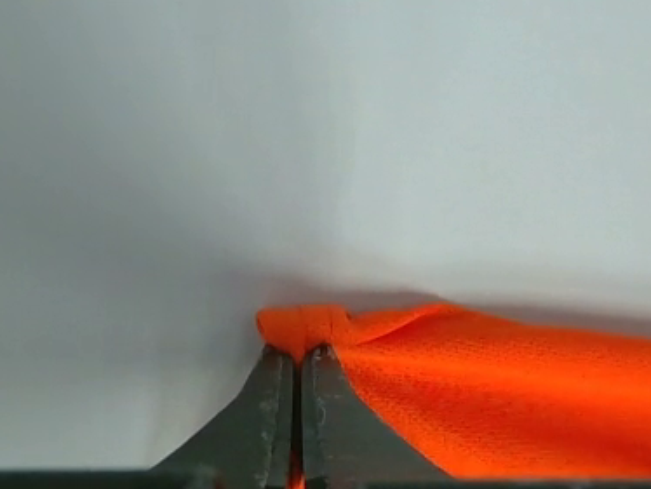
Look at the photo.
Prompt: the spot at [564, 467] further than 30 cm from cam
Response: No.

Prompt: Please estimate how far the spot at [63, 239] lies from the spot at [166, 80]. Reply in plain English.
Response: It's about 3.6 cm.

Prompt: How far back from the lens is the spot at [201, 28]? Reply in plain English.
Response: Somewhere near 12.2 cm.

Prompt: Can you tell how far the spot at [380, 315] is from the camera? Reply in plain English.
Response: Roughly 15.2 cm.

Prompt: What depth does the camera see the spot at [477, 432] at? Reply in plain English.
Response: Roughly 16.0 cm.

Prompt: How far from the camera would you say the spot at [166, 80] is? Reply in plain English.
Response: Close to 12.4 cm.

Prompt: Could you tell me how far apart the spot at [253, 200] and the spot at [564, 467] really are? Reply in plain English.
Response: It's about 10.0 cm.

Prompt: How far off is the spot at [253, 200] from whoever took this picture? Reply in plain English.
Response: The camera is 13.5 cm from the spot at [253, 200].

